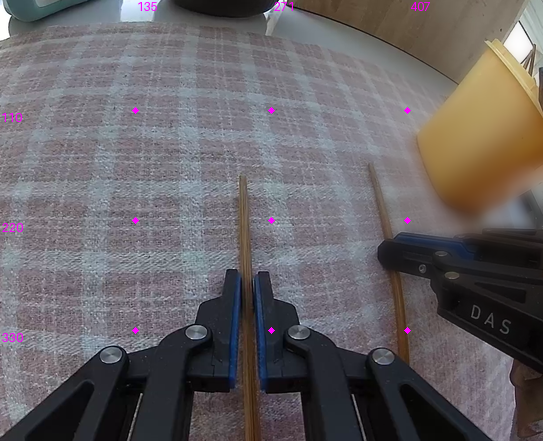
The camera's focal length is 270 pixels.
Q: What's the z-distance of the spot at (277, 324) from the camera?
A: That's 8.6 centimeters.
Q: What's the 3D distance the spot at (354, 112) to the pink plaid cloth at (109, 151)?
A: I'd say 19.9 centimeters.
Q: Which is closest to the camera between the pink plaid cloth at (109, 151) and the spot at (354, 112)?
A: The pink plaid cloth at (109, 151), by the look of it.
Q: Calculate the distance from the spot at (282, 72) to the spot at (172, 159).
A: Somewhere around 13.6 centimeters.
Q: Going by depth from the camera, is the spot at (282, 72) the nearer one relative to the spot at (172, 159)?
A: Nope
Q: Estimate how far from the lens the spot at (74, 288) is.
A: Around 9.8 centimeters.
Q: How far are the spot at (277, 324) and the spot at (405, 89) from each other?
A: 34.8 centimeters
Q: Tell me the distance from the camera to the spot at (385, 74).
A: Maybe 29.6 centimeters.
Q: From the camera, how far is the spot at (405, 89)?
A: Approximately 30.3 centimeters.
